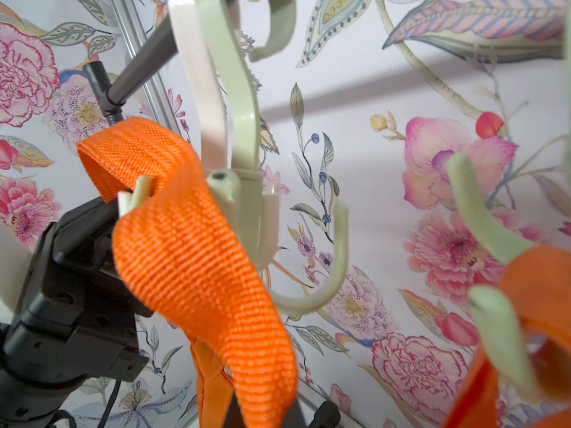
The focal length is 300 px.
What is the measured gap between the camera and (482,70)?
231 millimetres

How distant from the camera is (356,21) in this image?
276mm

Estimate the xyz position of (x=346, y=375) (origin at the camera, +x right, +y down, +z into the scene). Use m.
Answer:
(0.100, 0.252, 0.519)

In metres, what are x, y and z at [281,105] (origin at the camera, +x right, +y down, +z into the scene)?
(-0.006, -0.133, 0.381)

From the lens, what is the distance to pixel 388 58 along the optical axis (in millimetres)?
271

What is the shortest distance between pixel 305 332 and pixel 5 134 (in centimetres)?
58.5

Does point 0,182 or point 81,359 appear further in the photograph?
point 0,182

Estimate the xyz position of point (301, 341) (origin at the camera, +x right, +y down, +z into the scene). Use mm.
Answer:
(29, 229, 587)

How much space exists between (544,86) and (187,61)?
24.1cm

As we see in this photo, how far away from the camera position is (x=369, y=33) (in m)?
0.27

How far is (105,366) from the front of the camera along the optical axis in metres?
0.14

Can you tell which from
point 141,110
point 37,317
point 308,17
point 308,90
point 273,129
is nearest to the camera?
point 37,317

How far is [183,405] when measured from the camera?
2.195ft

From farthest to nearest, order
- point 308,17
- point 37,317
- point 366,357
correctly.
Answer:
point 366,357
point 308,17
point 37,317

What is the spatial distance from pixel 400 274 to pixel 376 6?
25.9cm

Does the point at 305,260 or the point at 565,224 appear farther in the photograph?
the point at 305,260

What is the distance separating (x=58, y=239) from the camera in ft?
0.47

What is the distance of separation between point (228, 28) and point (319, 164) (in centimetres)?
29.6

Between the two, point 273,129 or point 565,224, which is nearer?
point 565,224

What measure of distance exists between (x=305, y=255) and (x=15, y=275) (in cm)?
37.5

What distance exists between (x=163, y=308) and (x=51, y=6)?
24.16 inches

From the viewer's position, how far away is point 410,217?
319mm

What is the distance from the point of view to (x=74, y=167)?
485 millimetres
